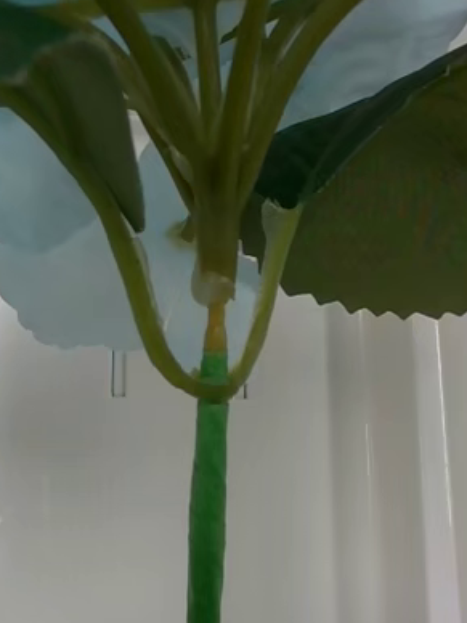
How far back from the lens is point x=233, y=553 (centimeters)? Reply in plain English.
From the lens, point x=233, y=553 is about 23.1 centimeters away.
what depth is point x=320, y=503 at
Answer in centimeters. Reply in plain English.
From the lens, point x=320, y=503 is about 24.5 centimeters away.
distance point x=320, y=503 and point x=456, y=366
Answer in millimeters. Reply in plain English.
The distance of point x=320, y=503 from point x=456, y=366 is about 89 millimeters.
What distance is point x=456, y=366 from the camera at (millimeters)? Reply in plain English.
In this image, the depth of point x=456, y=366 is roughly 281 millimeters.
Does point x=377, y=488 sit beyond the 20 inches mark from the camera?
No.
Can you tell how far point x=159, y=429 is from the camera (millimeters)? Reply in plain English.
The camera sees point x=159, y=429 at a depth of 232 millimeters.
